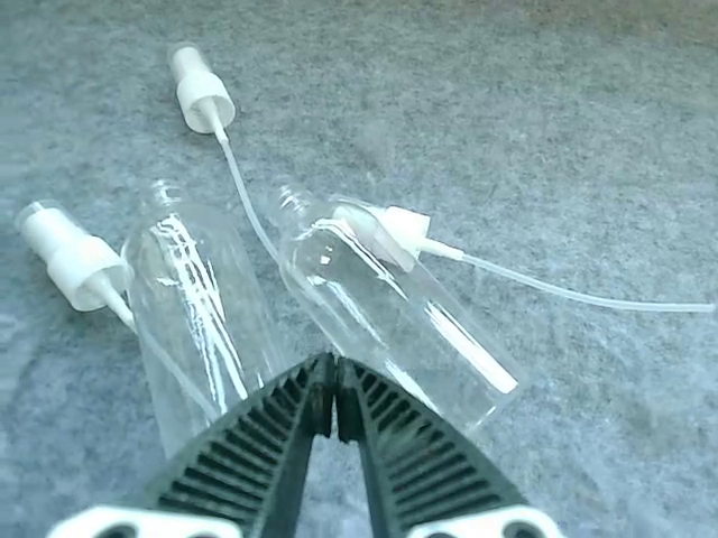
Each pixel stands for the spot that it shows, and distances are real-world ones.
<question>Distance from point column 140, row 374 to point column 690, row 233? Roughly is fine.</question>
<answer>About 0.24 metres.</answer>
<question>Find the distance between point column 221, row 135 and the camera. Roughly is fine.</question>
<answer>About 0.23 metres.</answer>
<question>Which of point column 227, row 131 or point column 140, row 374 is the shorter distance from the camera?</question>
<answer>Point column 140, row 374.</answer>
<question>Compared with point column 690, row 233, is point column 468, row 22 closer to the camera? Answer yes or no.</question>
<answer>No.</answer>
